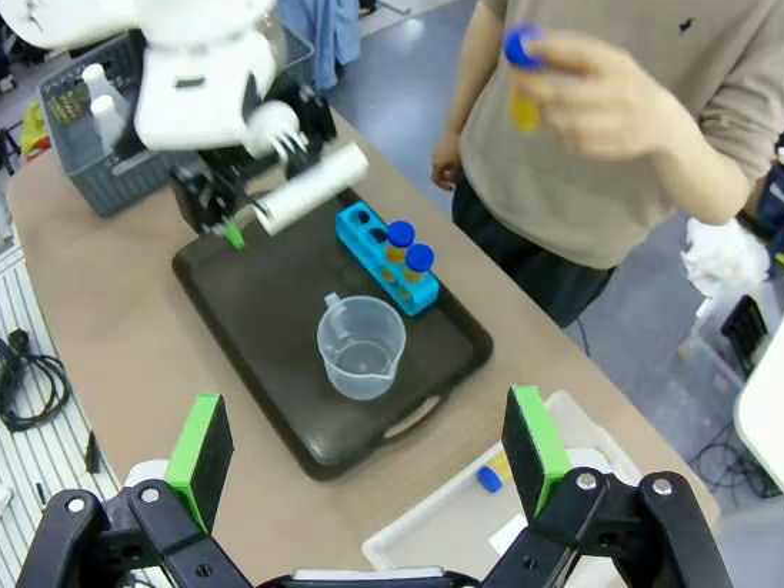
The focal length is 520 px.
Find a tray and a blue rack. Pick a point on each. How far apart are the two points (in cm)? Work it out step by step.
Tray: at (259, 296), depth ≈ 71.0 cm
Blue rack: at (360, 227), depth ≈ 69.5 cm
Offset across the image ≈ 16.9 cm
Depth offset = 71.0 - 69.5 = 1.5 cm
Distance = √(offset across the image² + depth offset²) = √(16.9² + 1.5²) = 17.0 cm
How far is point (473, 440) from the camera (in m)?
0.601
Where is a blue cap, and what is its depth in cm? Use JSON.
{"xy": [401, 234], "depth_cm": 62.1}
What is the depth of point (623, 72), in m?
0.319
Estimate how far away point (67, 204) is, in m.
0.812
